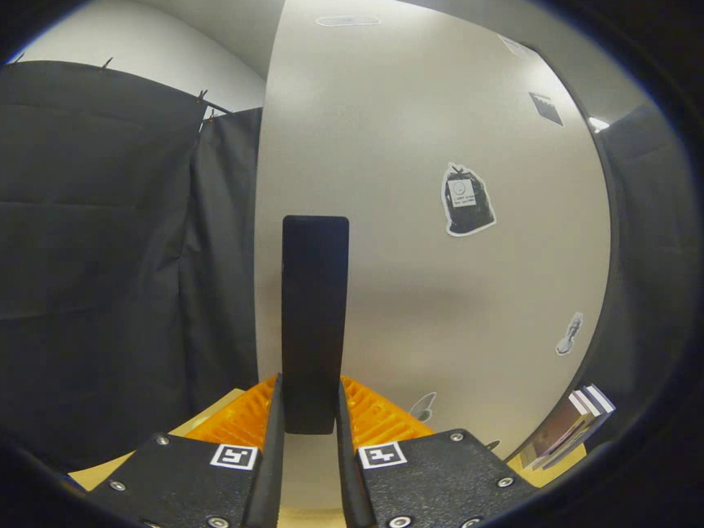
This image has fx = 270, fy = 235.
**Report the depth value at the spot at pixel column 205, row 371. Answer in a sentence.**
I'd estimate 34.8 inches.

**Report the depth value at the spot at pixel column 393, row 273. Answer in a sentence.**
I'd estimate 6.7 inches.

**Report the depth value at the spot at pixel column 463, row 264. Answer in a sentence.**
I'd estimate 6.8 inches.

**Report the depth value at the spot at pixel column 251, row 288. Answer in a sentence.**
I'd estimate 36.7 inches.

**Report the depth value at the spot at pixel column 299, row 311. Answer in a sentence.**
I'd estimate 4.7 inches.

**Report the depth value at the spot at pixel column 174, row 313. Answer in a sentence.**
I'd estimate 33.8 inches.

